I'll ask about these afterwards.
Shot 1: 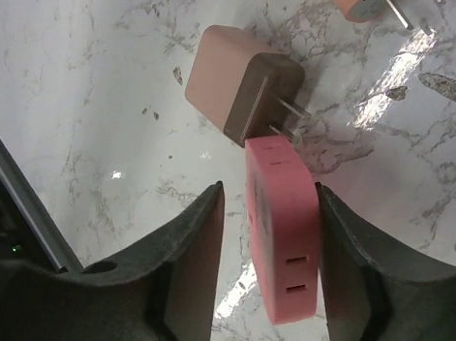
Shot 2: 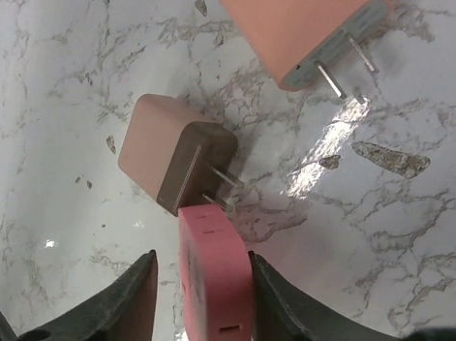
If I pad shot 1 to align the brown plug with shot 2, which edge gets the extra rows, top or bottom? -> Top
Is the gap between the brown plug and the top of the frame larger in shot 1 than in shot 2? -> No
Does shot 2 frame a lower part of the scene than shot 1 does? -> No
